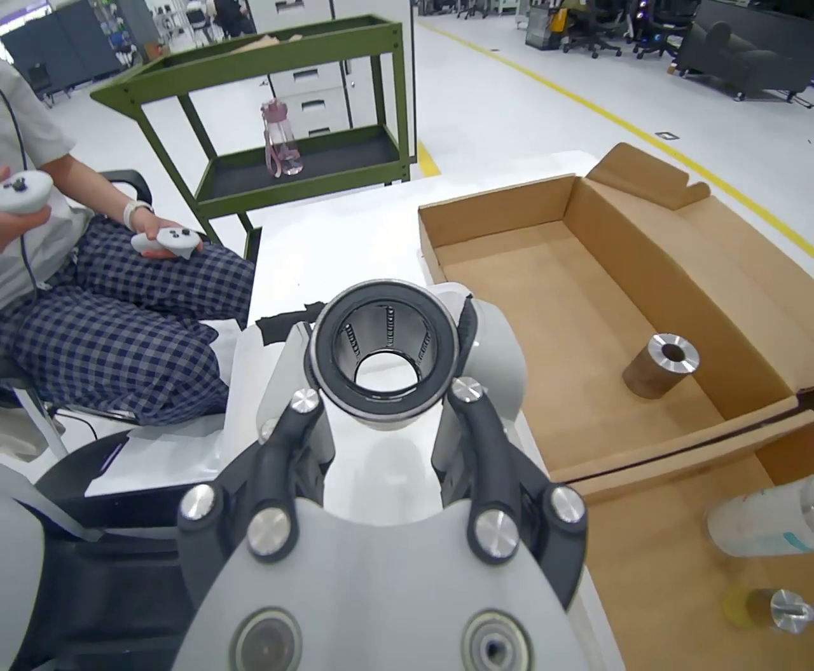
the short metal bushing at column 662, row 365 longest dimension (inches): 2.4
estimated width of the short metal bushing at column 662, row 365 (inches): 1.5
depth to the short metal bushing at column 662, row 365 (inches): 9.0
